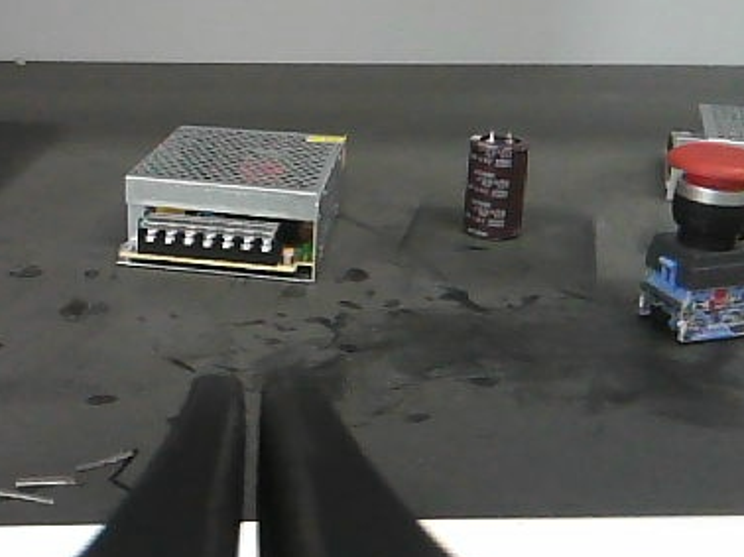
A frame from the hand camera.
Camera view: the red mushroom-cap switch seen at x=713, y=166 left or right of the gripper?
Right.
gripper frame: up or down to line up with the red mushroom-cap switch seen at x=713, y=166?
Down.
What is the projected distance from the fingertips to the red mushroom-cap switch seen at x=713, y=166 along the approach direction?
0.262 m.
